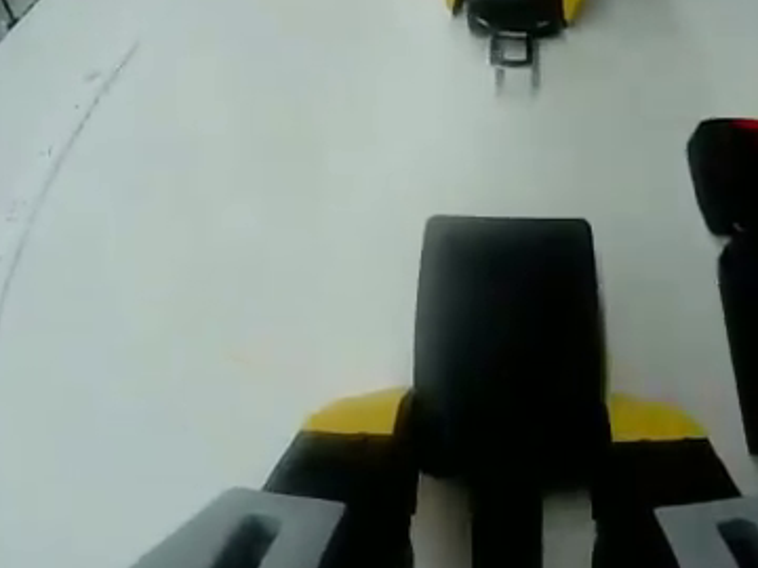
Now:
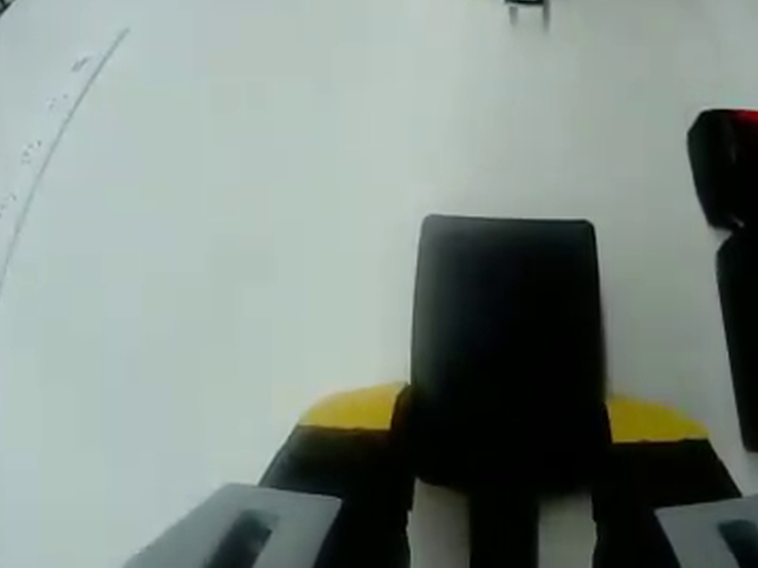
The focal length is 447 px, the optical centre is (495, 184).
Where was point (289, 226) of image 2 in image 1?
[296, 235]
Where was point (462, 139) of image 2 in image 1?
[466, 152]
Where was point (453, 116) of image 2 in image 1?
[458, 130]
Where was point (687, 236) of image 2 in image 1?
[688, 243]
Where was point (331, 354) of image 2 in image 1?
[336, 359]
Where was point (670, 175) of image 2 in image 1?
[670, 185]
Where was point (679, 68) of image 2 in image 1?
[678, 82]
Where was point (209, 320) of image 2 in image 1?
[215, 325]
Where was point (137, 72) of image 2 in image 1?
[148, 86]
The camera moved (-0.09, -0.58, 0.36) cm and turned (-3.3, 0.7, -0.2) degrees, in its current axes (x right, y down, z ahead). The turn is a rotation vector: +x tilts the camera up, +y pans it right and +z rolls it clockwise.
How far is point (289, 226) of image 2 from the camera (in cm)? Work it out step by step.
Same point in image 1: (296, 235)
Lens distortion: too large to triangulate
Depth by eye ≈ 15.6 cm
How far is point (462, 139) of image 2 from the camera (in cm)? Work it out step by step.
Same point in image 1: (466, 152)
Lens distortion: small
Corrected for the turn = (466, 152) rotated by (3.3, -0.7, 0.2) degrees = (460, 126)
Disparity in y = 126 − 139 = -13 px
Pixels from centre = 126 − 184 = -58 px
Depth = (focal length × move down − pixels from centre × move ahead) ÷ disparity = (447 × (-0.58) − (-58) × 0.36) ÷ (-13) = (-259.26 − (-20.88)) ÷ (-13) = -238.38 ÷ (-13) = 18.3 cm
